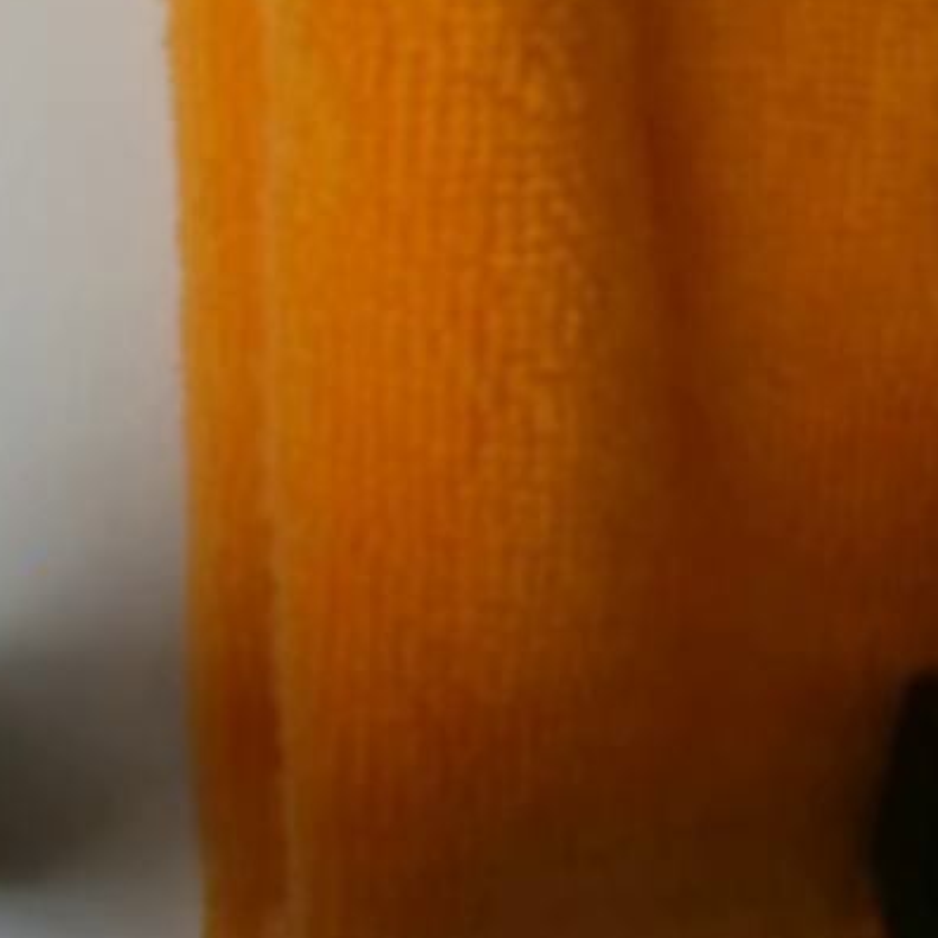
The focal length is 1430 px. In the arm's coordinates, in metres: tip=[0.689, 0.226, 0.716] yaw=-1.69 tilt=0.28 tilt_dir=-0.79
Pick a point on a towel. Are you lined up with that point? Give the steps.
Towel: pixel (699, 261)
Where the gripper would land: (401, 745)
Offset right in the image ≈ 0.022 m
Offset up in the image ≈ 0.042 m
Image right, in the arm's axes = (cos(yaw), sin(yaw)) = (cos(-1.69), sin(-1.69)) = (-0.119, -0.993)
Image up, in the arm's axes = (-sin(yaw), cos(yaw)) = (0.993, -0.119)
Move = offset right × image right + offset up × image up = 0.022 × (-0.119, -0.993) + 0.042 × (0.993, -0.119) = (0.039, -0.027) m
Goal = tip + move = (0.689, 0.226) + (0.039, -0.027) = (0.728, 0.199) m
Length of the move = √(0.039² + (-0.027)²) = 0.047 m
Lined up (within 0.02 m)? 0.047 ≥ 0.02, so no
